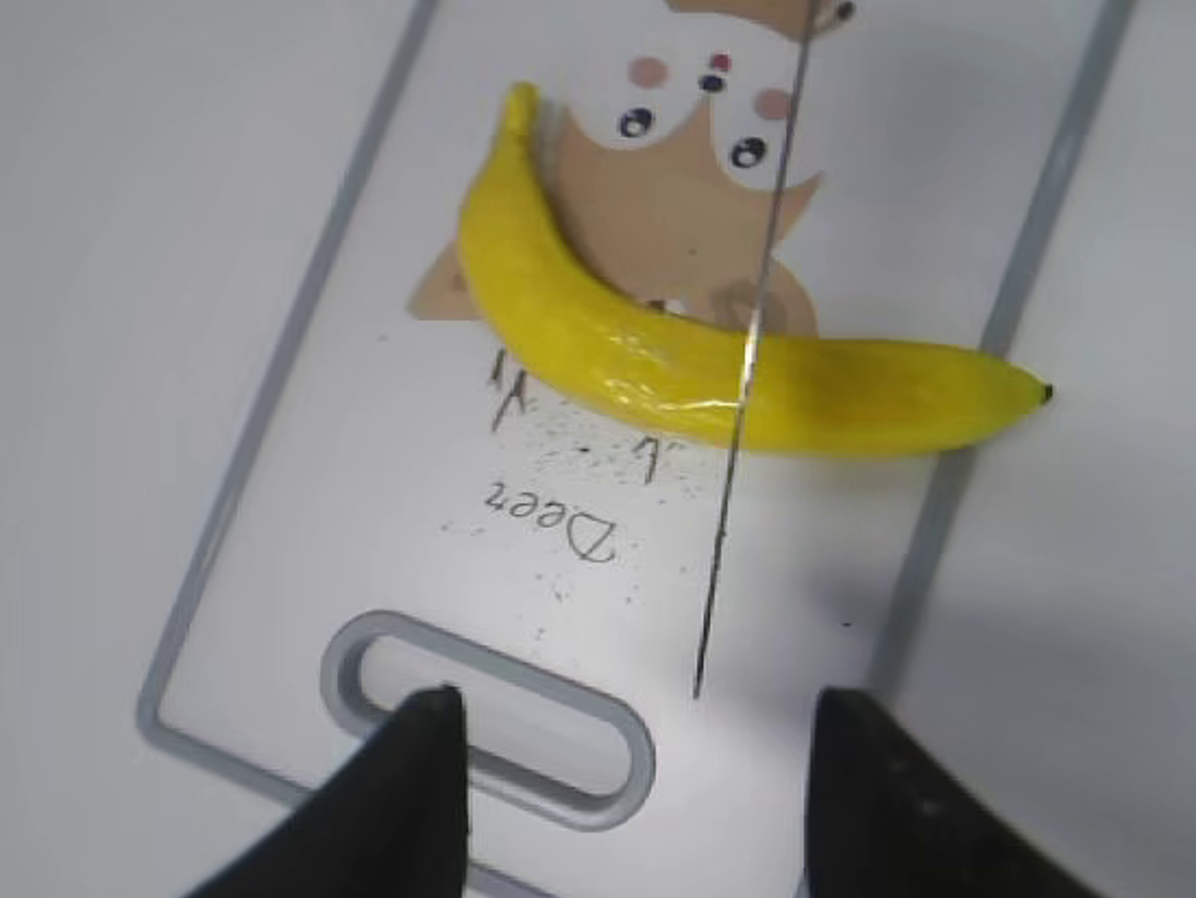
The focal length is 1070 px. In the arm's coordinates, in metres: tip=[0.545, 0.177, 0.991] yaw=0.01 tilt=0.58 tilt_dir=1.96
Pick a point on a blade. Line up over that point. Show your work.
Blade: pixel (704, 639)
Going straight down, the gripper lands at: (785, 718)
Offset right in the picture: about -0.023 m
Offset up in the picture: about 0.022 m
Picture right, in the arm's axes = (cos(yaw), sin(yaw)) = (cos(0.01), sin(0.01)) = (1.000, 0.010)
Picture up, in the arm's axes = (-sin(yaw), cos(yaw)) = (-0.010, 1.000)
Move = offset right * picture right + offset up * picture up = -0.023 * (1.000, 0.010) + 0.022 * (-0.010, 1.000) = (-0.023, 0.022) m
Goal = tip + move = (0.545, 0.177) + (-0.023, 0.022) = (0.522, 0.199) m
Distance to move = sqrt((-0.023)^2 + 0.022^2) = 0.032 m
Lined up before moving (within 0.02 m)? 0.032 >= 0.02, so no
